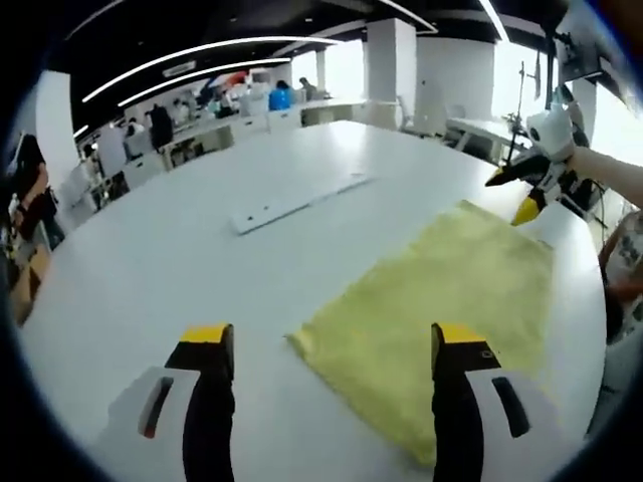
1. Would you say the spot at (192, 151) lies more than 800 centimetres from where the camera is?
no
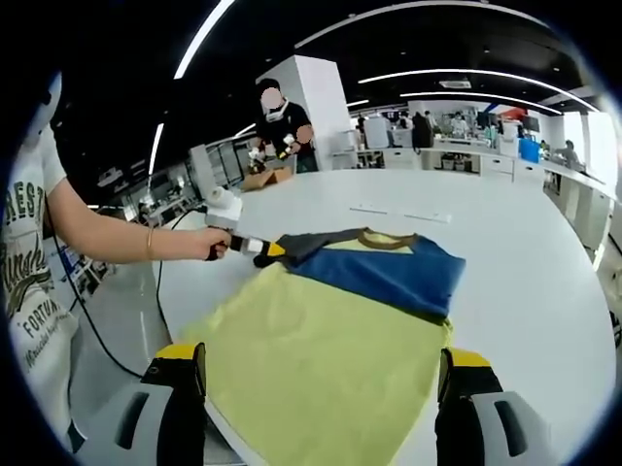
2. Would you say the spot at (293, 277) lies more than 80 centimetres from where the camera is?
no
